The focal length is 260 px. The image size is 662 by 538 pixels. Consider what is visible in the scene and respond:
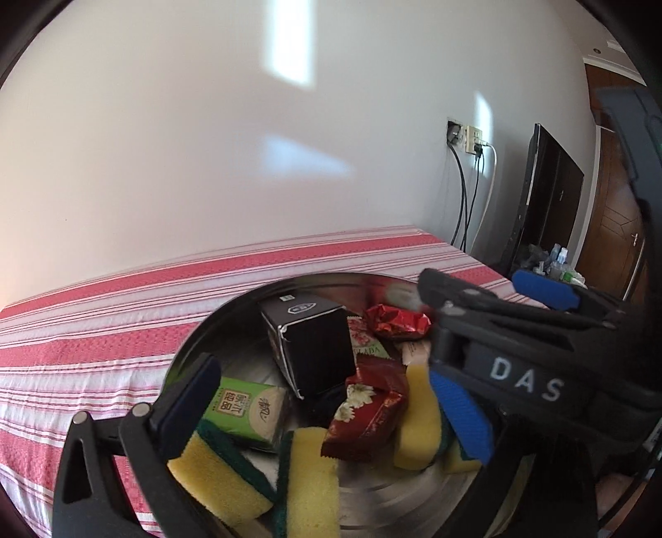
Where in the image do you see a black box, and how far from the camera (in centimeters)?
(310,348), 16.6 centimeters

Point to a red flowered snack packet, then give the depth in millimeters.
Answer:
(364, 418), 120 millimeters

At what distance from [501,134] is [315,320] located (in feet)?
3.12

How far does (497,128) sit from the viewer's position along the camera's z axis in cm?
60.0

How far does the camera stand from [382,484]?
126 millimetres

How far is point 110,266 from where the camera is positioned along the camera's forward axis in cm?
37.5

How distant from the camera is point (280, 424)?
0.15 metres

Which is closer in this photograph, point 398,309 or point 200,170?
point 398,309

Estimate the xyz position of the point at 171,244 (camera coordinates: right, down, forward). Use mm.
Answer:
(-293, -75, 421)

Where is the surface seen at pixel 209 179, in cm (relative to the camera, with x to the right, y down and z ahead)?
(-20.6, -18.6, 39.6)

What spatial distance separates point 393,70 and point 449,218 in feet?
1.50

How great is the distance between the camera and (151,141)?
0.31 metres

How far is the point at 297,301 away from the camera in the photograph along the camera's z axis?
208mm

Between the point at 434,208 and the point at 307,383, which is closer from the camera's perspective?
the point at 307,383

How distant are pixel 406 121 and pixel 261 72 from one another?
0.34 m

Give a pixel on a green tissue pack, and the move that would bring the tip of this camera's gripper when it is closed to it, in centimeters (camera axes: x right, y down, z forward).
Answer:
(248,410), offset (-5.0, 5.0, 1.9)

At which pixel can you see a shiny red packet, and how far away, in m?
(397, 323), 0.246 m

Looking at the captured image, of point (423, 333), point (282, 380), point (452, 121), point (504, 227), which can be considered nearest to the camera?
point (282, 380)

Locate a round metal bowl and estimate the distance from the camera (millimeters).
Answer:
(232, 315), 202 millimeters

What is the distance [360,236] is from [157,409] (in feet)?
1.66

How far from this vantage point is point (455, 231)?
2.359 feet

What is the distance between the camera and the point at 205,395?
84 millimetres
